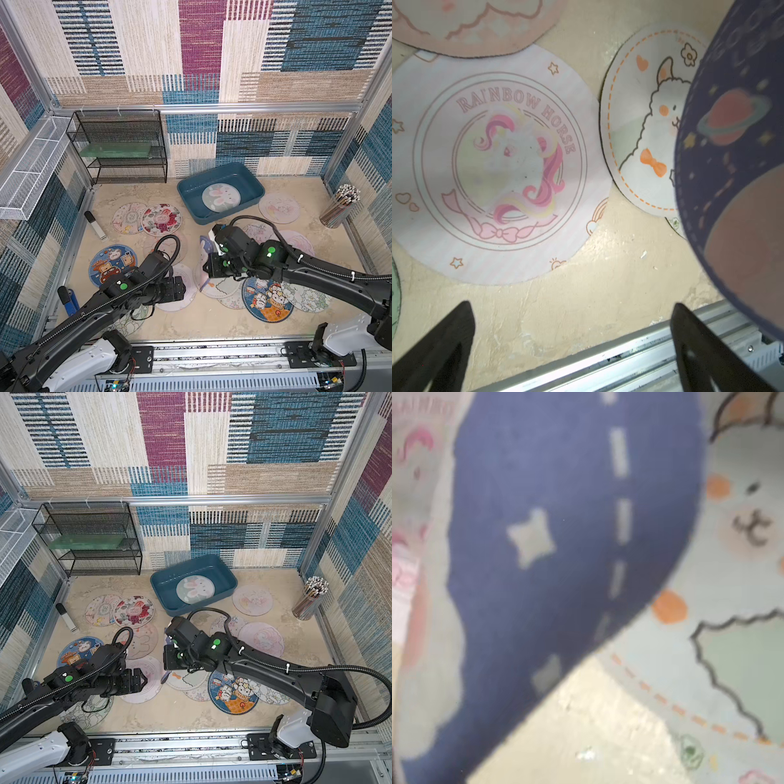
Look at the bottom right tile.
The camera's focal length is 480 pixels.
The photo places point (x=420, y=449) at a depth of 27.3 cm.
Looking through the camera, point (x=760, y=676) is about 25.4 cm away.
Point (x=396, y=775) lies at roughly 7.2 cm from the camera.
The 3D distance between point (x=707, y=506) and point (x=760, y=676) comes to 7.1 cm.
